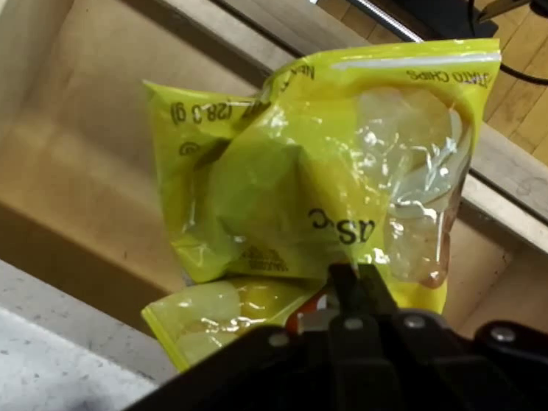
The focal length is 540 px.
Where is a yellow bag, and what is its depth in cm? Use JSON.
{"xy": [311, 172], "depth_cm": 15.6}
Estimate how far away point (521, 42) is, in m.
1.030
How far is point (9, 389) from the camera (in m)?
0.232
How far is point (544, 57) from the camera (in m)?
1.038
